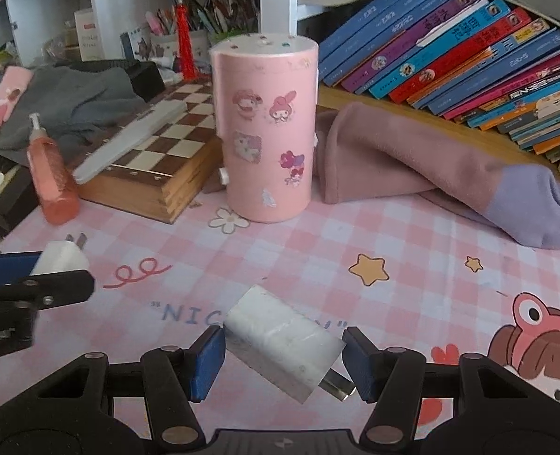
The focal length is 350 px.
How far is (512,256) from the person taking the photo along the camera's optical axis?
0.303 meters

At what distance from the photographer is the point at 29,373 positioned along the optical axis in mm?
209

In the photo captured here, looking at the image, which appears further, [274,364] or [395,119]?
[395,119]

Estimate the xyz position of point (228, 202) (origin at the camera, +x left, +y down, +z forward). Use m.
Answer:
(0.051, -0.025, 0.343)

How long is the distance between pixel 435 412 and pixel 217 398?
5.91 inches

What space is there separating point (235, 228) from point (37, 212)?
24.9 centimetres

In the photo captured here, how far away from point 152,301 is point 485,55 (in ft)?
1.515

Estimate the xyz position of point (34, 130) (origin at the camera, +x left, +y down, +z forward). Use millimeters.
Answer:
(305, -126, 344)

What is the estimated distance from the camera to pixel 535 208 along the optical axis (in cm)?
29.5

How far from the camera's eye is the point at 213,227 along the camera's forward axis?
0.326m

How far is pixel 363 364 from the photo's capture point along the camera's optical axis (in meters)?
0.096

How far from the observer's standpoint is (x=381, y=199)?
1.168ft

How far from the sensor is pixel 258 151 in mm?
275

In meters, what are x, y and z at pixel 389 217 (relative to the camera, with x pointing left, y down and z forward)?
(-0.110, -0.011, 0.338)

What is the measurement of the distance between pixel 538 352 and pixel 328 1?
0.429m

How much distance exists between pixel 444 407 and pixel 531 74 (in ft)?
1.307

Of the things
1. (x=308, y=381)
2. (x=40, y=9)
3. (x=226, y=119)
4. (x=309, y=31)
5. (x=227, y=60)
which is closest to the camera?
(x=308, y=381)

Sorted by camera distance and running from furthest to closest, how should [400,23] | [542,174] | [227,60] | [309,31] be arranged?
1. [309,31]
2. [400,23]
3. [542,174]
4. [227,60]

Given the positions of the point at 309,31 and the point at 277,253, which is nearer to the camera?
the point at 277,253

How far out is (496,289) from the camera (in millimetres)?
274

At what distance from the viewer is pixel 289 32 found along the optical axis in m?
0.363

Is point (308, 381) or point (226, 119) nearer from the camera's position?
point (308, 381)

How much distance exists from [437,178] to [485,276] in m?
0.109
